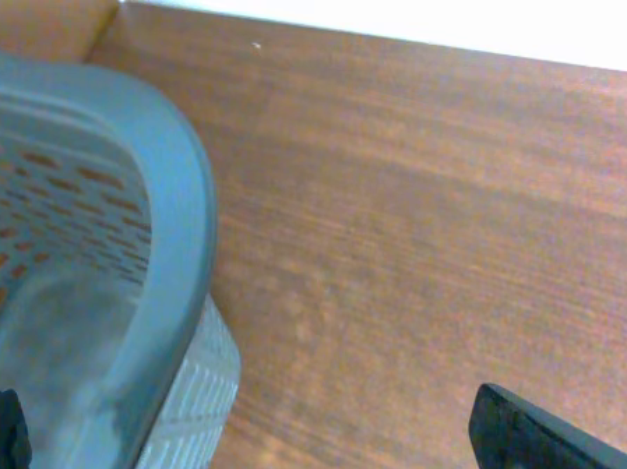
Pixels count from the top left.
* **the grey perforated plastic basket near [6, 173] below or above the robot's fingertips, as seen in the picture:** above
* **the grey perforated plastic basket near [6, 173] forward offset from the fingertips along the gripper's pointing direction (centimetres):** 17.7
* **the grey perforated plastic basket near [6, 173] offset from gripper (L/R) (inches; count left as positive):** +5.4
